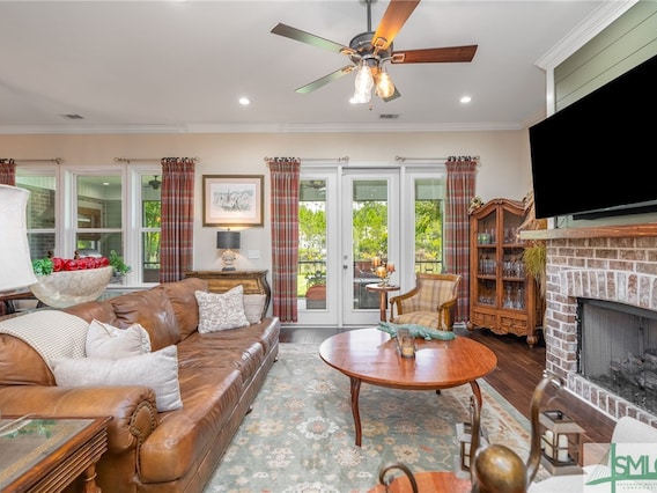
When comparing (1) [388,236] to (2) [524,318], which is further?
(1) [388,236]

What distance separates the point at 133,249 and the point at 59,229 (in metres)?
1.08

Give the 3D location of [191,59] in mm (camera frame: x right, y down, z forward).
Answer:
(-1231, -1680, 2886)

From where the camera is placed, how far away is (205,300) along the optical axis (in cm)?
292

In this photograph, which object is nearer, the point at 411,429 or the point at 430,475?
the point at 430,475

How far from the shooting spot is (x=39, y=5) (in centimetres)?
226

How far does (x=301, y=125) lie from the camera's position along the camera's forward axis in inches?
174

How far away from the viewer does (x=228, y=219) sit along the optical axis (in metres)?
4.52

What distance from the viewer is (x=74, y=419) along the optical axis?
109cm

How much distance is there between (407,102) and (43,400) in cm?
392

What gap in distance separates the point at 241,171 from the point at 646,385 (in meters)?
4.56

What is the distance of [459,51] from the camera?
201 cm

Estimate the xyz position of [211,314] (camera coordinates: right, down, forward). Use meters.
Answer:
(-1.05, 0.60, 2.87)

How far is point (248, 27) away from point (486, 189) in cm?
356

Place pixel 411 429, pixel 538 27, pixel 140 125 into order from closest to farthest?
pixel 411 429
pixel 538 27
pixel 140 125

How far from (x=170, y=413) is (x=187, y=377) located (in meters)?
0.44

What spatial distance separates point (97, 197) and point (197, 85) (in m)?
2.60

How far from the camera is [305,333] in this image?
4.24 meters

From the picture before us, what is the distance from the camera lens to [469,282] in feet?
14.2

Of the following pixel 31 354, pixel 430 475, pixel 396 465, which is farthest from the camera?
pixel 31 354

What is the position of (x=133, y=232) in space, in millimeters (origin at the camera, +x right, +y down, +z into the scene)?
(-2787, -208, 4605)

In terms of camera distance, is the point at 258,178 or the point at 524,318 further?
the point at 258,178

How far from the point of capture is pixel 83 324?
1.75 meters
